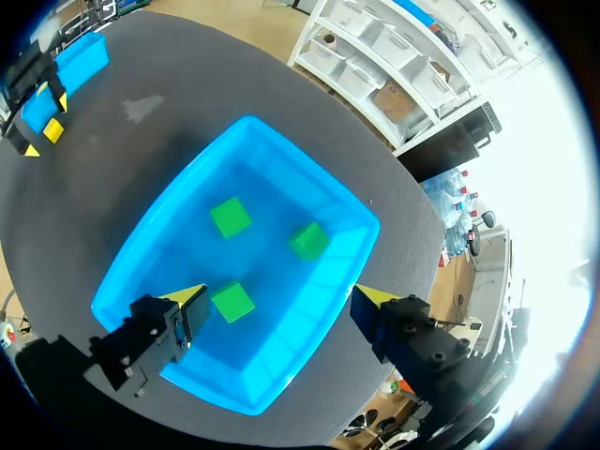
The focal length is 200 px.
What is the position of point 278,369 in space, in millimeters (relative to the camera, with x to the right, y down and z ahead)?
(-9, 131, 136)

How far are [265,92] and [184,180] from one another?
0.700 feet

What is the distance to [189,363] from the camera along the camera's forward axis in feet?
0.42

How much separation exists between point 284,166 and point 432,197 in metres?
1.49

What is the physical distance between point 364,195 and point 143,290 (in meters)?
0.30

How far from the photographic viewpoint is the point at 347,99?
123.8 cm

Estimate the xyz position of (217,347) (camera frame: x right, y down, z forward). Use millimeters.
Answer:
(-75, 135, 168)

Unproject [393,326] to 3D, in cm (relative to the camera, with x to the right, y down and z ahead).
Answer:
(4.1, 4.2, 6.2)

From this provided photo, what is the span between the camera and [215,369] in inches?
5.72

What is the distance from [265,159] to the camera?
19.2cm

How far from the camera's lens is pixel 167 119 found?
0.20 meters

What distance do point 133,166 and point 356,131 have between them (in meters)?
0.33

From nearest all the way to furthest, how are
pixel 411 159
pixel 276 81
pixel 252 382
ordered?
pixel 252 382 → pixel 276 81 → pixel 411 159

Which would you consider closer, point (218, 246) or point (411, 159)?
point (218, 246)

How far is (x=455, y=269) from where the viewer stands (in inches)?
59.73

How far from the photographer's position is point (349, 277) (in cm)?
16.0

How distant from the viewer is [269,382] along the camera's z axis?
13.0cm

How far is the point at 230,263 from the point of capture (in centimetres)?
19.3

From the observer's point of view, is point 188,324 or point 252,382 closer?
point 188,324

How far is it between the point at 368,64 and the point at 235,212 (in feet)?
4.93

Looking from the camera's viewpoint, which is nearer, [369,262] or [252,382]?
[252,382]

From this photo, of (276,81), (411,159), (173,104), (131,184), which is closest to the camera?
(131,184)
